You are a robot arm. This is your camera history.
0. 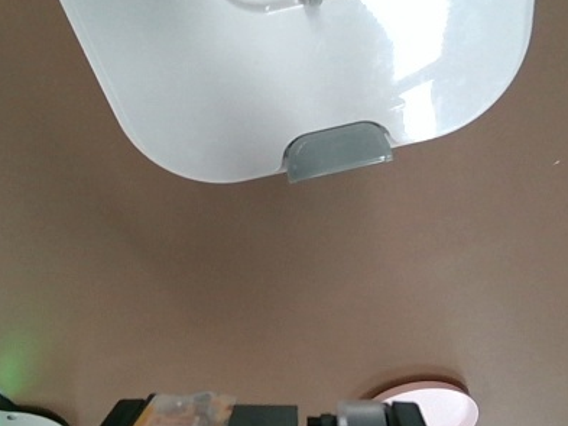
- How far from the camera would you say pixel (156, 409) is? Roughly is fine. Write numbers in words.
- One hundred forty-six millimetres
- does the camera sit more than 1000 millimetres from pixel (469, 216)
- Nope
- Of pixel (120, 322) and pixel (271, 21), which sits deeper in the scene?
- Pixel (120, 322)
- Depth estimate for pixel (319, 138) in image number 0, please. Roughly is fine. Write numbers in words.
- Three hundred twenty-eight millimetres
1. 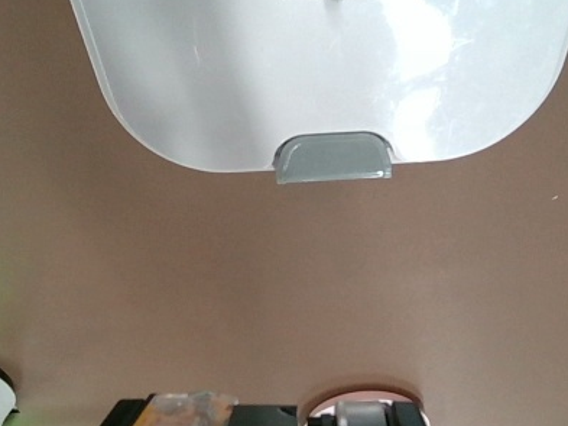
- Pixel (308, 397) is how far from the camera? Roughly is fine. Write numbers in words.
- Seven hundred fifty-four millimetres
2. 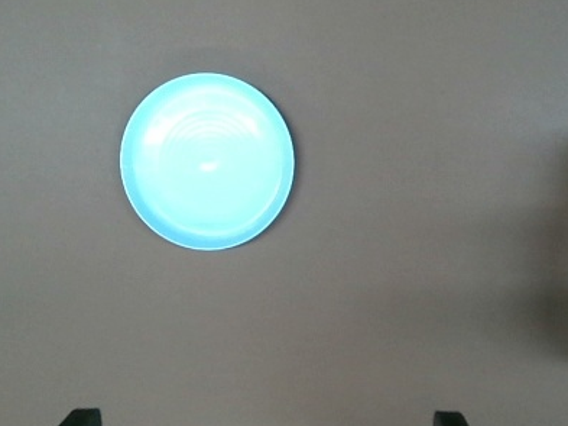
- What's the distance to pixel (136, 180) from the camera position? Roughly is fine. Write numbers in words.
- Six hundred twelve millimetres
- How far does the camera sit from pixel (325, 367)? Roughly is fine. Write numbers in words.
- Six hundred twenty-six millimetres
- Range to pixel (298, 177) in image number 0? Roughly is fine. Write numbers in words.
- Three hundred forty-one millimetres
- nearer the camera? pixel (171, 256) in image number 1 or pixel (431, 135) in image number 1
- Pixel (431, 135) in image number 1
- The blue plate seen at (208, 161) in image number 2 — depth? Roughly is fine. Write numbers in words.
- Six hundred seven millimetres
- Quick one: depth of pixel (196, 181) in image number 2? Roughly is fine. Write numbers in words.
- Six hundred ten millimetres
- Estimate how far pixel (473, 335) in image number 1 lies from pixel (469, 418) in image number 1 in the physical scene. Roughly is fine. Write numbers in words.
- Two hundred millimetres
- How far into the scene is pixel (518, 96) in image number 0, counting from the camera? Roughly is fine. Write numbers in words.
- Four hundred ninety-seven millimetres
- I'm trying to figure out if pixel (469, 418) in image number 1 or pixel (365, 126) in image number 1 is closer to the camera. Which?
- Pixel (365, 126) in image number 1
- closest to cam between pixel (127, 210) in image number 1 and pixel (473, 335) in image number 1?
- Pixel (127, 210) in image number 1
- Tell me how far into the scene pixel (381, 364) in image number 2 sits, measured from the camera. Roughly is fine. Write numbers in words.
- Six hundred twenty-one millimetres
